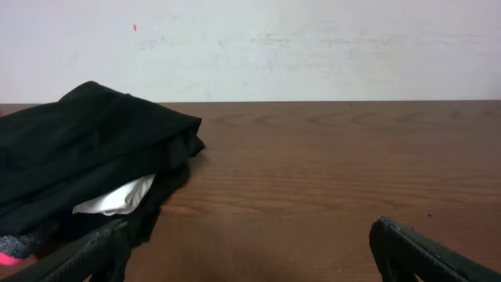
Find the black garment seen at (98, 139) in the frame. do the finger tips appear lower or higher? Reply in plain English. The finger tips are lower in the frame.
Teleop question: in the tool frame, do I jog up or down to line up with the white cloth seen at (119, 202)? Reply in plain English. Move the gripper down.
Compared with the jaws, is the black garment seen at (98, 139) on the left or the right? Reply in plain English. Left, judging by the image.
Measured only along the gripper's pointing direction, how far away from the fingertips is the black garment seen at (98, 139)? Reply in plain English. That'd be 7.1 inches.
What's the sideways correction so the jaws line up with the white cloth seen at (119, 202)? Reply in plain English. From here, 5.0 inches left.
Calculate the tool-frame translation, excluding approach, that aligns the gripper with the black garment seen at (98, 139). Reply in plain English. It's 6.7 inches left and 1.9 inches down.
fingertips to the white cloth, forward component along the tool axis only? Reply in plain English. 4.8 inches more.
